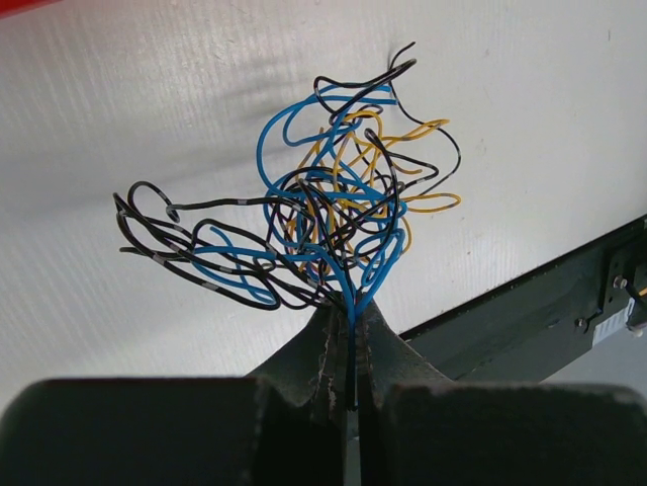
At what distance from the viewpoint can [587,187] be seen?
34.2 cm

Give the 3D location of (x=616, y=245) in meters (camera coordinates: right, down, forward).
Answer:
(0.278, 0.003, 0.389)

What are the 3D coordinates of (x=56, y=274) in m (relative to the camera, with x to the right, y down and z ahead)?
(-0.121, 0.015, 0.203)

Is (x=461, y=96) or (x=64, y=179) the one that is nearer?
(x=64, y=179)

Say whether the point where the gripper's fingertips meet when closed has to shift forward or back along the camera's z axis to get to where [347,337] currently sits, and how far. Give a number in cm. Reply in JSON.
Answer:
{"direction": "back", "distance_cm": 4.9}

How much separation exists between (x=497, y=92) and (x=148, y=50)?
0.665 ft

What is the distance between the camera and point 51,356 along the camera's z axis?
0.707 feet

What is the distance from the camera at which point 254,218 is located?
0.23m

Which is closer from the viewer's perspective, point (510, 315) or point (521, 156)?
point (521, 156)

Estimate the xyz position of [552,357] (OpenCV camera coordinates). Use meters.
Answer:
(0.229, 0.116, 0.415)

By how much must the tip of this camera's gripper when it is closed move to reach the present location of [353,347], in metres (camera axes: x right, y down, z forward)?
(-0.003, 0.002, -0.051)

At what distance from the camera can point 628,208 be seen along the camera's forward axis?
0.38m

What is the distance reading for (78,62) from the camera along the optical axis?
17.9 centimetres

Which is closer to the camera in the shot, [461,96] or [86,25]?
[86,25]

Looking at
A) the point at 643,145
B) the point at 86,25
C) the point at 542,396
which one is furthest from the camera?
the point at 643,145

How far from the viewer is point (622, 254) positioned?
39.5cm

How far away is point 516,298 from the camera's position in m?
0.35

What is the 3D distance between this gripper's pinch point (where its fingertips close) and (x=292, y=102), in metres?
0.12

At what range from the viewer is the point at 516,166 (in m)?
0.30

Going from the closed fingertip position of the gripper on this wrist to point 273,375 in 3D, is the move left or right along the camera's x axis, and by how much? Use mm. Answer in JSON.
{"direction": "left", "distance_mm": 18}

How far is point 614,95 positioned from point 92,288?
374 mm

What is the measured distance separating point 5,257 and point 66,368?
0.205 ft

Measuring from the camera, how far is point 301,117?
0.22 m

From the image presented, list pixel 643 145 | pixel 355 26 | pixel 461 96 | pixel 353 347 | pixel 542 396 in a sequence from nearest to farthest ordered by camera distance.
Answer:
pixel 542 396, pixel 353 347, pixel 355 26, pixel 461 96, pixel 643 145

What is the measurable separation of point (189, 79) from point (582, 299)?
0.39m

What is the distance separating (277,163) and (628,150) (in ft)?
1.02

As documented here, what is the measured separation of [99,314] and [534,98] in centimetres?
29.2
